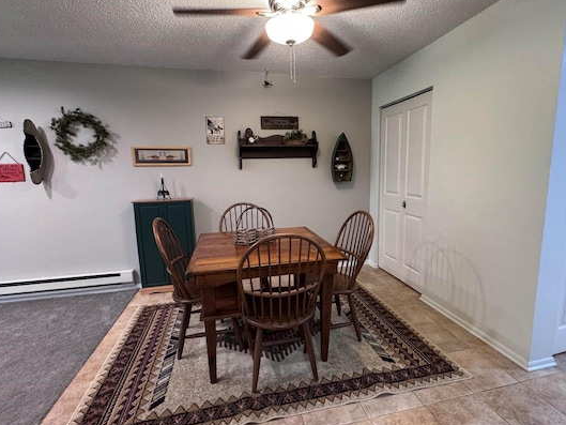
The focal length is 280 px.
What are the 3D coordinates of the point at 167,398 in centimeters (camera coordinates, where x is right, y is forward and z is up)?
(-67, 166, -109)

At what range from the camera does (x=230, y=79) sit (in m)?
3.19

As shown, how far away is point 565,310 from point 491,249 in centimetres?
59

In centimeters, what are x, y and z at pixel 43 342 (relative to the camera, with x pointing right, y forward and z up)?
(-190, 230, -103)

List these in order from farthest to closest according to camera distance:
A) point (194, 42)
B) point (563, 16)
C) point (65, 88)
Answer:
point (65, 88)
point (194, 42)
point (563, 16)

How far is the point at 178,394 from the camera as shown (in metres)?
1.69

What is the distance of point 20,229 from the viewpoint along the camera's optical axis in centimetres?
306

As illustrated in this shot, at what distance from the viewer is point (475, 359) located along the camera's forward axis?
188 cm

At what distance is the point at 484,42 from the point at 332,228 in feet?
7.83

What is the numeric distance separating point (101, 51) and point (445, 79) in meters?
3.16

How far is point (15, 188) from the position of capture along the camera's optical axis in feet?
9.83

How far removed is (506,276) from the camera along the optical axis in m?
1.88

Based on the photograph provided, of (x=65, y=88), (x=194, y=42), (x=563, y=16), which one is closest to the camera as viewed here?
(x=563, y=16)

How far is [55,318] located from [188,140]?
2143 mm

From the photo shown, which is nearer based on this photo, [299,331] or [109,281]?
[299,331]

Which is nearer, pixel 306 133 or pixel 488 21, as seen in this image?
pixel 488 21

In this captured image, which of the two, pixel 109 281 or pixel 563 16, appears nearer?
pixel 563 16

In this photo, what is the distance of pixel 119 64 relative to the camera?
9.76ft

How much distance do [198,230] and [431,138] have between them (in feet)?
8.88

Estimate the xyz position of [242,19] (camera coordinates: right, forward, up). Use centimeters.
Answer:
(-30, 205, 144)

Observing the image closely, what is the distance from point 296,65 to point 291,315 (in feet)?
8.57

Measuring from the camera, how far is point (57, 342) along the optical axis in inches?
90.2

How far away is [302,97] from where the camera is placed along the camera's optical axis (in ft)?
11.0
